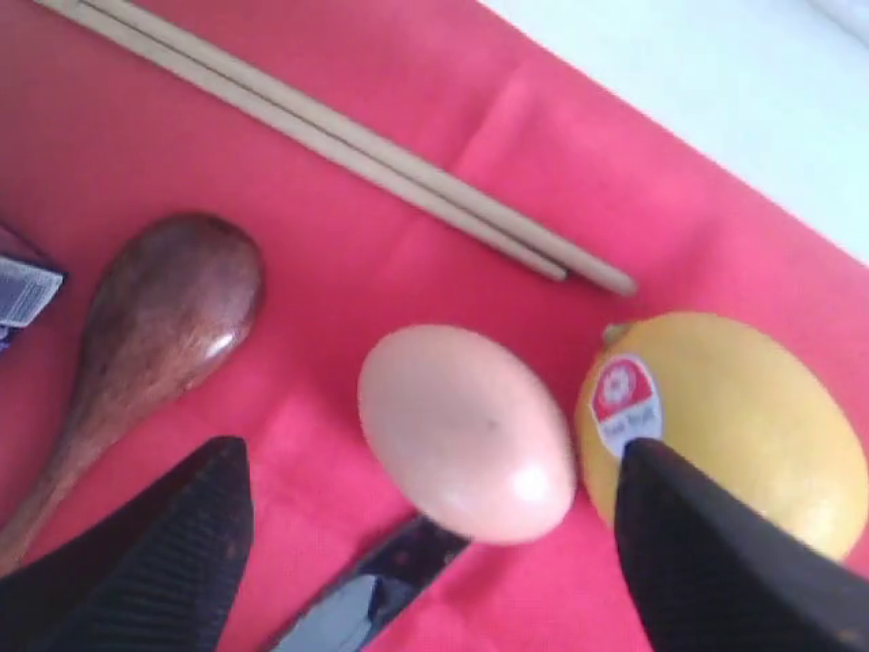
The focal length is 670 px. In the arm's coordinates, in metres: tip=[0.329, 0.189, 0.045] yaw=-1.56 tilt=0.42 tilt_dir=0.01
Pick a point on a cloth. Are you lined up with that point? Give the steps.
Cloth: at (113, 146)
Where the gripper would land: (436, 462)
Offset right in the image ≈ -0.090 m
Offset up in the image ≈ 0.078 m
Image right, in the arm's axes = (cos(yaw), sin(yaw)) = (cos(-1.56), sin(-1.56)) = (0.011, -1.000)
Image up, in the arm's axes = (-sin(yaw), cos(yaw)) = (1.000, 0.011)
Move = offset right × image right + offset up × image up = -0.090 × (0.011, -1.000) + 0.078 × (1.000, 0.011) = (0.077, 0.091) m
Target = tip + move = (0.329, 0.189) + (0.077, 0.091) = (0.406, 0.280) m
Distance to move = √(0.077² + 0.091²) = 0.119 m
Lined up (within 0.02 m)? 0.119 ≥ 0.02, so no
